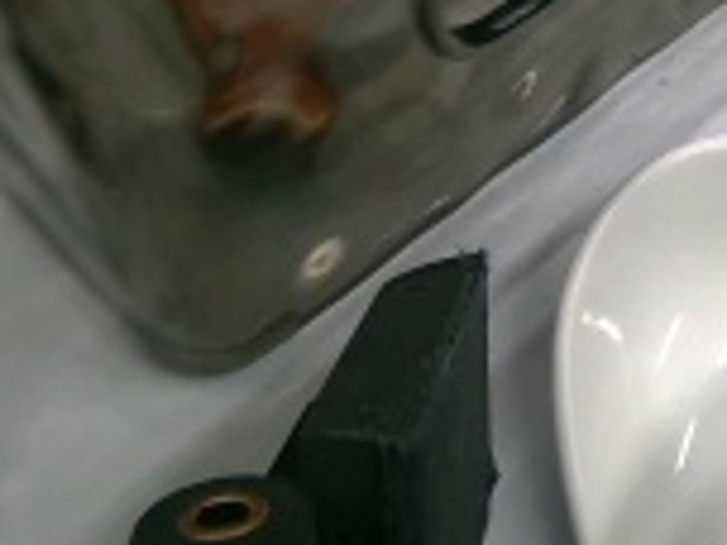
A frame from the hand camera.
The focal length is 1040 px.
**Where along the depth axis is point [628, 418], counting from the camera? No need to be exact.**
Point [628, 418] sits about 4in away.

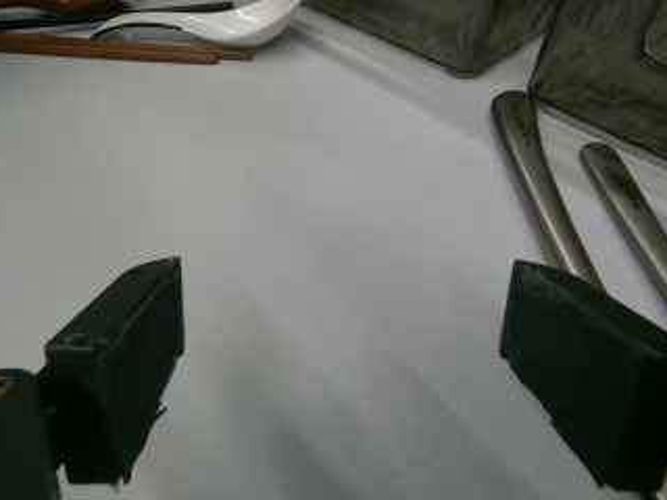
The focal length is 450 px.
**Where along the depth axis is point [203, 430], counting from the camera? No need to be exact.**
Point [203, 430] sits about 5in away.

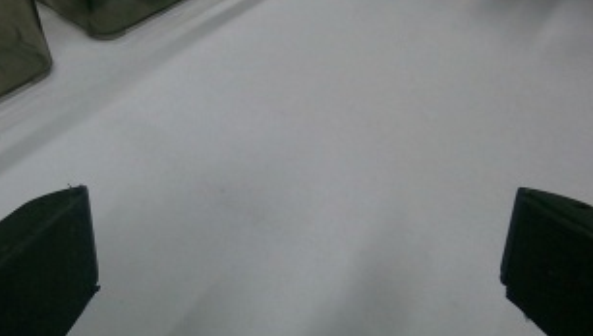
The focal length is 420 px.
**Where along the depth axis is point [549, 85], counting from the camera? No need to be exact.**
Point [549, 85] sits about 10in away.

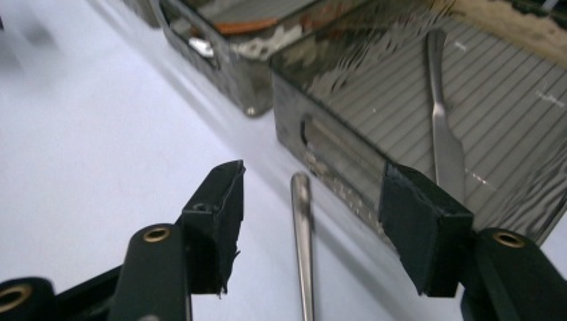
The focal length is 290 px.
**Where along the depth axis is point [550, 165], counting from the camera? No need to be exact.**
Point [550, 165] sits about 8in away.

